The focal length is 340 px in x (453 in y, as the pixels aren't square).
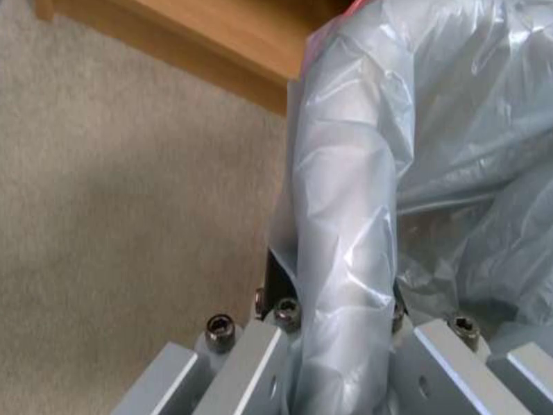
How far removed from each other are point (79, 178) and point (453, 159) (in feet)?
1.13

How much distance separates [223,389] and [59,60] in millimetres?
404

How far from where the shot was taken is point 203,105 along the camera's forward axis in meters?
0.43

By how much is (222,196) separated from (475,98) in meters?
0.31

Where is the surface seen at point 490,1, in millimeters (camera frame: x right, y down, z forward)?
(78, -57, 122)

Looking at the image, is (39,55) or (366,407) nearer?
(366,407)

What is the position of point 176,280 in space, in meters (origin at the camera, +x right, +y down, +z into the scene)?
(-0.105, 0.057, 0.360)

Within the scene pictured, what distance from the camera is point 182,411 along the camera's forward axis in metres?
0.08

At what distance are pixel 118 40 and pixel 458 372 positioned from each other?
445 millimetres

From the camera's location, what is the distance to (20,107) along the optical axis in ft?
1.14

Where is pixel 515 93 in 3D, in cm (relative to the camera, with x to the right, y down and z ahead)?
(9.9, -3.6, 13.8)

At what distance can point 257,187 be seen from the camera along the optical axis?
0.43m

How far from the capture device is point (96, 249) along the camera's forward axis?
338mm

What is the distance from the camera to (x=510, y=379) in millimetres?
79

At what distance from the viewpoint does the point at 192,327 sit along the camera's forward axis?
0.35 metres

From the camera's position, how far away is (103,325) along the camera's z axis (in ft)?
1.05

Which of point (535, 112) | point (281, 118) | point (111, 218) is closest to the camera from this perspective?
point (535, 112)

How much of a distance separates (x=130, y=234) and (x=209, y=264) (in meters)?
0.09

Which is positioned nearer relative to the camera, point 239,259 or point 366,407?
point 366,407

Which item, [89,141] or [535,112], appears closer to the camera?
[535,112]

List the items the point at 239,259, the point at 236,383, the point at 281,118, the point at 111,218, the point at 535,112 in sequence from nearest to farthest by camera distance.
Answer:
the point at 236,383 → the point at 535,112 → the point at 111,218 → the point at 239,259 → the point at 281,118

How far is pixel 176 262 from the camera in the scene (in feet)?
1.20

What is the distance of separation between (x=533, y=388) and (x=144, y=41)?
436 mm
